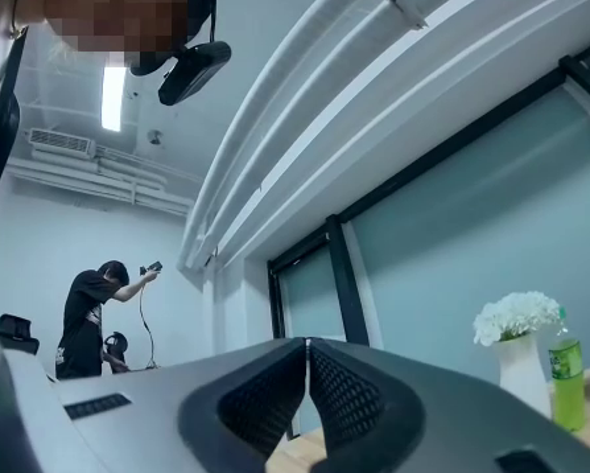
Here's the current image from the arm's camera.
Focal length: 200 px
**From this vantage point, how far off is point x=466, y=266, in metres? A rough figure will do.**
approx. 0.70 metres

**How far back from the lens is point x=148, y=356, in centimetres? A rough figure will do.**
approx. 163 centimetres

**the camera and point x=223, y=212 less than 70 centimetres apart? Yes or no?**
no

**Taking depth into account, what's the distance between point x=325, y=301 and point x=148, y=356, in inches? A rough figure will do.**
approx. 76 inches

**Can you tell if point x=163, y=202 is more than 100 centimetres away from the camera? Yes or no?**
yes

